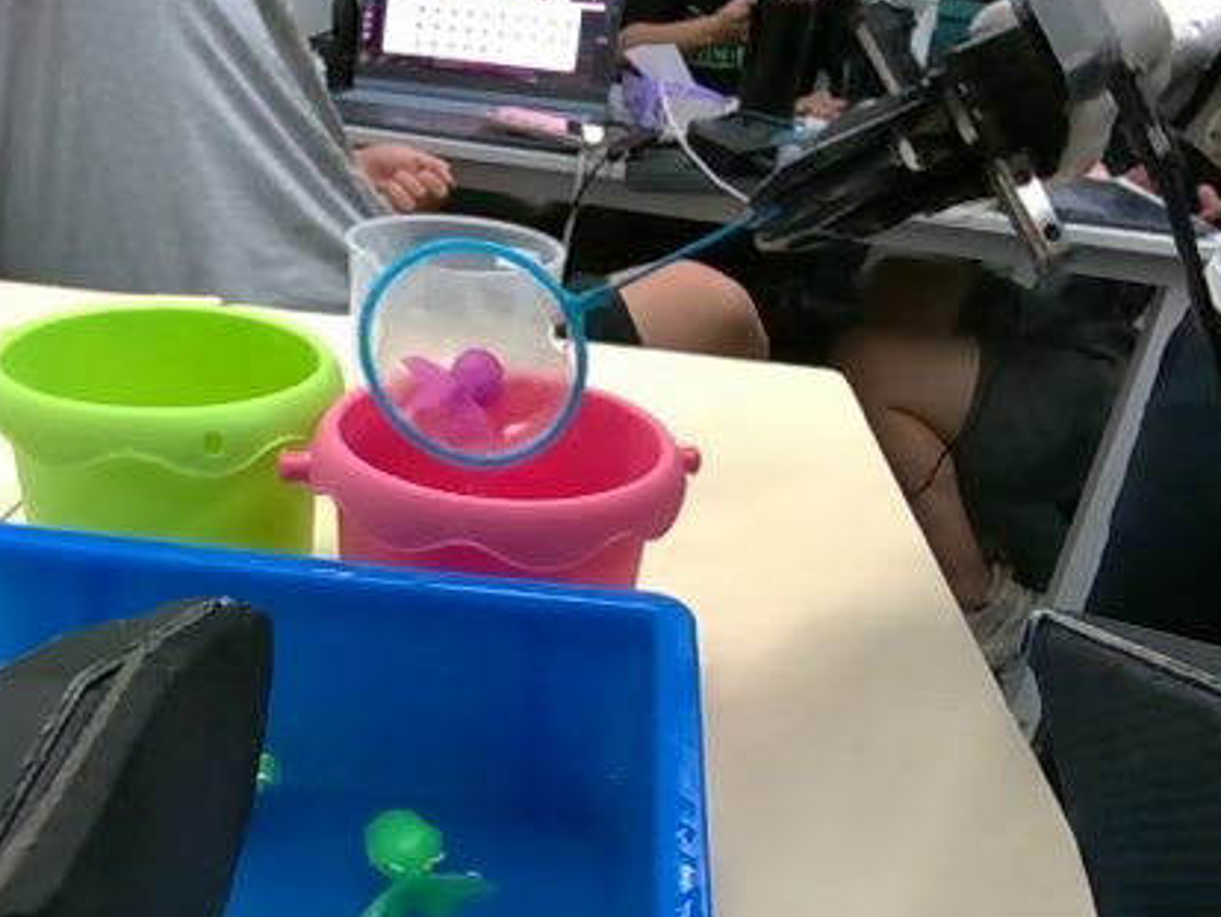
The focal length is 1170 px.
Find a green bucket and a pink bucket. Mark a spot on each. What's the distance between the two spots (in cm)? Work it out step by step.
Green bucket: at (145, 417), depth ≈ 34.4 cm
Pink bucket: at (573, 514), depth ≈ 32.3 cm
Difference in the image plane ≈ 13.0 cm
Depth difference = 34.4 - 32.3 = 2.1 cm
Distance = sqrt(difference in the image plane^2 + depth difference^2) = sqrt(13.0^2 + 2.1^2) = 13.2 cm
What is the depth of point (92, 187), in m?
0.968
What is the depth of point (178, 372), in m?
0.428
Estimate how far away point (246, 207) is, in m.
1.005
